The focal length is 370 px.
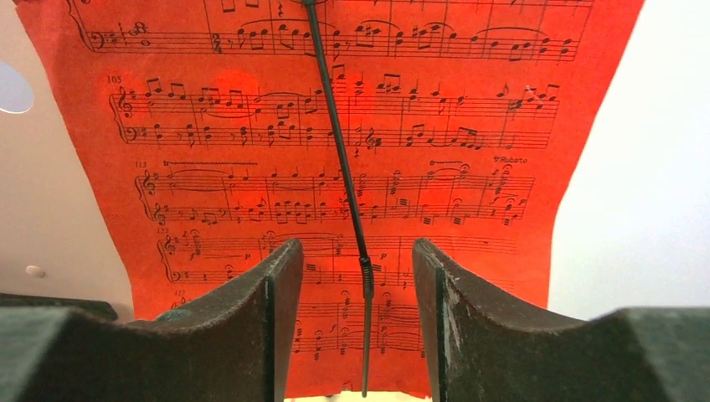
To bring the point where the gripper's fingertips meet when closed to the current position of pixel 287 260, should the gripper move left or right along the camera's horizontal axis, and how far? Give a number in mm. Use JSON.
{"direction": "left", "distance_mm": 22}

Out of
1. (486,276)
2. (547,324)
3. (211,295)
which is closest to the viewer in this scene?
(547,324)

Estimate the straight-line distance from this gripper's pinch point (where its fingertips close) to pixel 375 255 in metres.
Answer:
0.032

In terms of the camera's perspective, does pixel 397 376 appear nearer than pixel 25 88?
No

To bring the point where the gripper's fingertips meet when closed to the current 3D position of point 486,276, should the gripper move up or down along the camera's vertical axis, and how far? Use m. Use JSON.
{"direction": "down", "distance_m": 0.019}

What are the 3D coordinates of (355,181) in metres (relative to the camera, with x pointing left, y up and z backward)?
(0.003, 0.011, -0.159)

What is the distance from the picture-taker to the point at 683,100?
14.2cm

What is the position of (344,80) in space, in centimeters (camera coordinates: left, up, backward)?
(0.6, 4.7, -13.6)

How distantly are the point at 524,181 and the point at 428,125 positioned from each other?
0.175 feet

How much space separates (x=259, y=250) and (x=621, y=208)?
0.572 feet

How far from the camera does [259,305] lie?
0.276ft

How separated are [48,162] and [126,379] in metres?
0.157

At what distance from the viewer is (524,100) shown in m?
0.142

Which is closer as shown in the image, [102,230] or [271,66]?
[271,66]

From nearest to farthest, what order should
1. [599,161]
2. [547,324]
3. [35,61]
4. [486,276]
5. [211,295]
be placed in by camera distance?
[547,324]
[211,295]
[35,61]
[599,161]
[486,276]

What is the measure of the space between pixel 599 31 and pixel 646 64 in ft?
0.080

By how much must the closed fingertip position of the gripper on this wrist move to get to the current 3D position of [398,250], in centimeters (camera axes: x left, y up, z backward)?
(-2.0, -0.6, -2.9)

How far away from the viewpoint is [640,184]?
16.3cm

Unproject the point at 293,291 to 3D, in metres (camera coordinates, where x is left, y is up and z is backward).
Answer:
(0.023, -0.028, -0.122)

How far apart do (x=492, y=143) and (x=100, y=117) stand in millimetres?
158

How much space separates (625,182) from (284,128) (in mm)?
152

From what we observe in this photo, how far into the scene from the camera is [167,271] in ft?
0.595

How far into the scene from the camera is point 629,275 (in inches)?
7.55

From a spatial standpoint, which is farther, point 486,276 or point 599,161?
point 486,276

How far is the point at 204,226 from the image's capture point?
6.65 inches

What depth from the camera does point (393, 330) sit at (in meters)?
0.191

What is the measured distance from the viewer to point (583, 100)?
142 millimetres
